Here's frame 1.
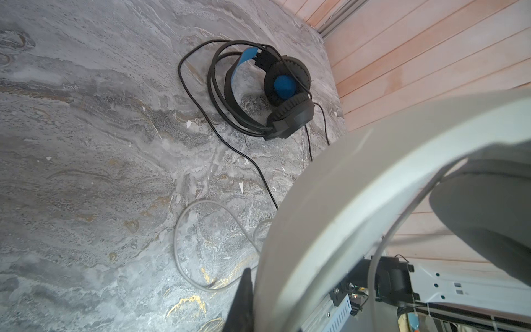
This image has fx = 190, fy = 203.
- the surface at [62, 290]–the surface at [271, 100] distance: 425 mm
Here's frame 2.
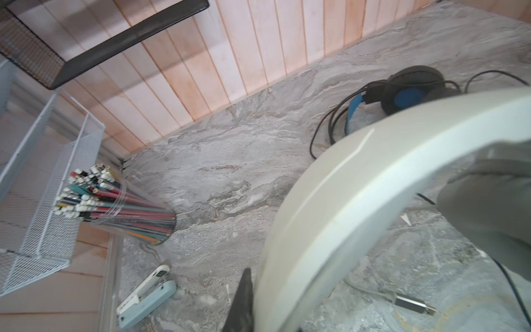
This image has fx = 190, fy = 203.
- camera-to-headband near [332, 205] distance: 49 mm
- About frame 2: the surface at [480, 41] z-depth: 466 mm
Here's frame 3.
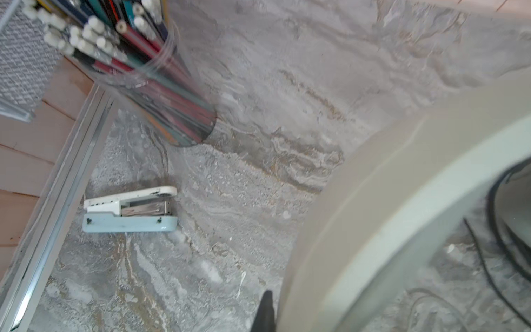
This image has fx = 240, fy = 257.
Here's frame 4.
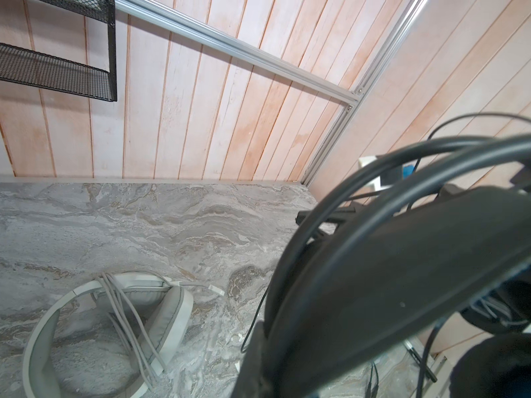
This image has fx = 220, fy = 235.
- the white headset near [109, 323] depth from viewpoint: 383 mm
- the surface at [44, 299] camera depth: 374 mm
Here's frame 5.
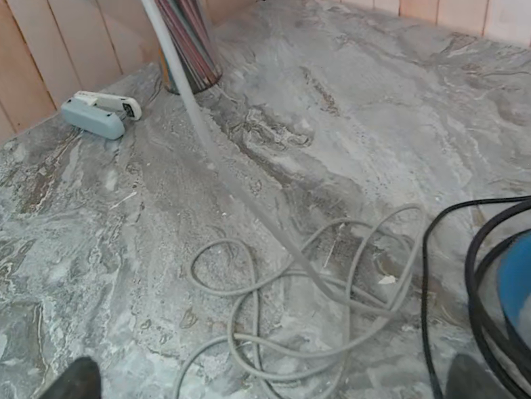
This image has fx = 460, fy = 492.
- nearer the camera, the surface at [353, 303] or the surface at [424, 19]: the surface at [353, 303]
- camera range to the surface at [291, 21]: 703 mm
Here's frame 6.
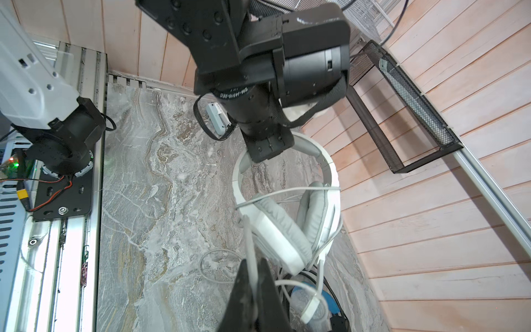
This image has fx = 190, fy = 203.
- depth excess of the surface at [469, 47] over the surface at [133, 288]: 159 mm
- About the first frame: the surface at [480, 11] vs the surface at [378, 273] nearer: the surface at [378, 273]
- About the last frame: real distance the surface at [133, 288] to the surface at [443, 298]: 768 mm
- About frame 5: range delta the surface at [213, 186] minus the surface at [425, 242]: 102 mm
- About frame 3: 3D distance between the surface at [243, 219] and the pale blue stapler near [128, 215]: 134 mm
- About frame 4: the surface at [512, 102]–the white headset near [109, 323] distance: 981 mm
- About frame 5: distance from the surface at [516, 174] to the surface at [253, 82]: 329 mm
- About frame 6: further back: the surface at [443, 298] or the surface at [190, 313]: the surface at [443, 298]
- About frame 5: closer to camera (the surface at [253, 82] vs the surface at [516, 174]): the surface at [516, 174]
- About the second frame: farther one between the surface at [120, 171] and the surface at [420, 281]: the surface at [120, 171]
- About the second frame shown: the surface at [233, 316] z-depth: 63 mm
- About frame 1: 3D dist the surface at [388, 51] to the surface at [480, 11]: 205 mm
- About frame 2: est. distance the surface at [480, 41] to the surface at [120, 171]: 1059 mm
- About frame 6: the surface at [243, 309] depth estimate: 61 mm
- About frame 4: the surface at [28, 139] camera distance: 487 mm
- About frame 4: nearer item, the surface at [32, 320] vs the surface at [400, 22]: the surface at [32, 320]
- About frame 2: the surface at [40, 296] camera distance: 342 mm
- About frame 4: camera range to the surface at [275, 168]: 907 mm
